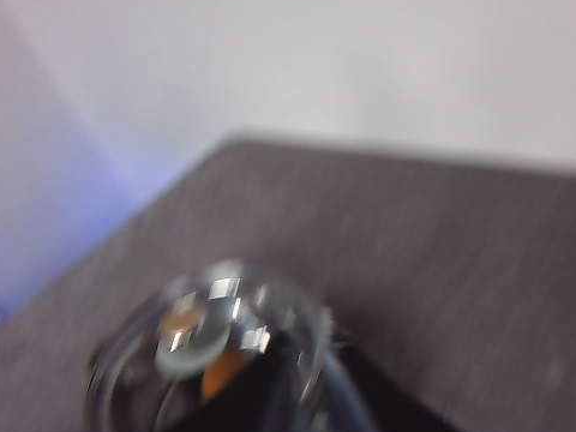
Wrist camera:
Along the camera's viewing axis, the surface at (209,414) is 9 centimeters out.
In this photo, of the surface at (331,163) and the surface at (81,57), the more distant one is the surface at (81,57).
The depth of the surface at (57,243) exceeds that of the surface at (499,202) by 84 centimeters.
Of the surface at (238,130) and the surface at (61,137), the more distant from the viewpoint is the surface at (61,137).
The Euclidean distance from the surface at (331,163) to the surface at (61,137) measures 88 centimeters.
